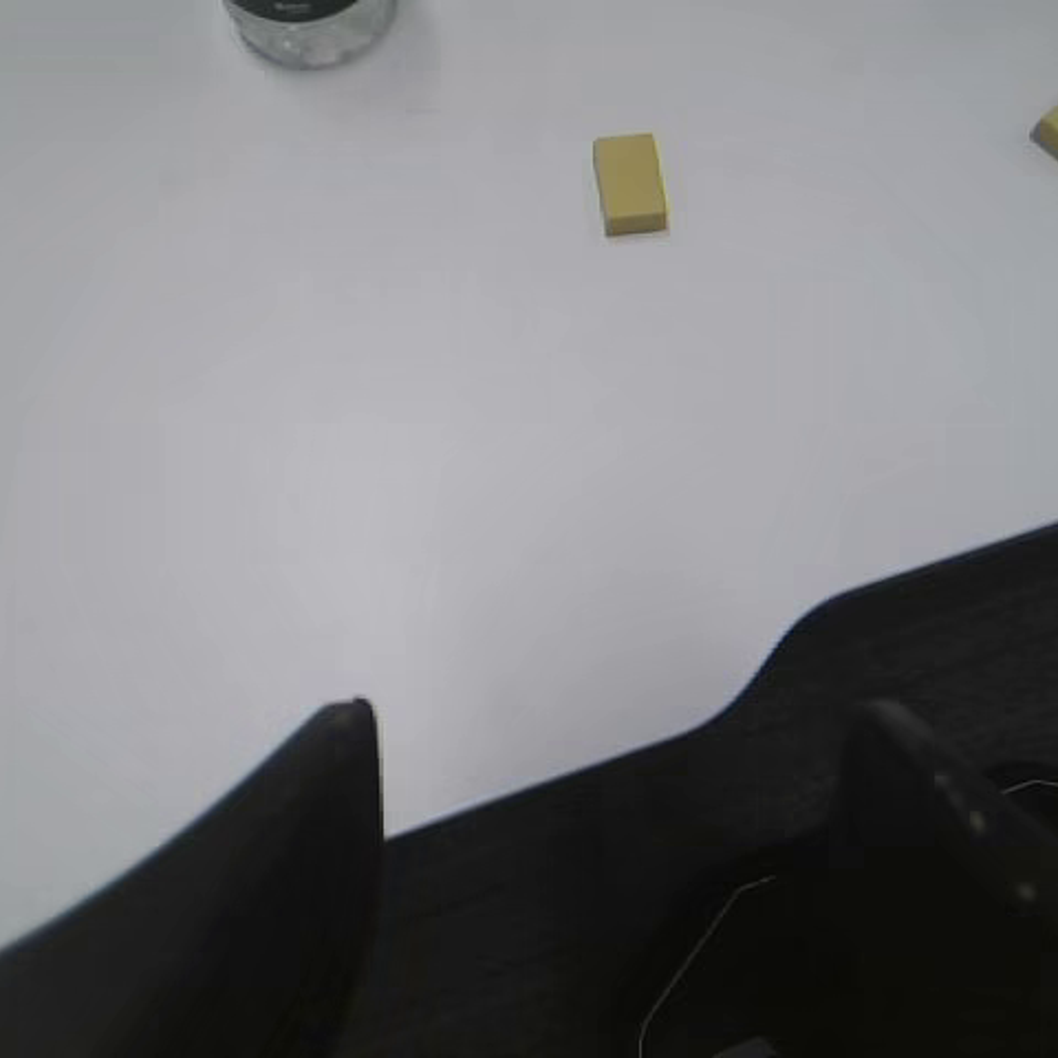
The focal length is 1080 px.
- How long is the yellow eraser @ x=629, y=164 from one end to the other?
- Roughly 3.4 cm
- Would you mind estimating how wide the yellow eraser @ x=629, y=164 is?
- Roughly 2.0 cm
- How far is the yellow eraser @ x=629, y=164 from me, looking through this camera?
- Roughly 37.3 cm
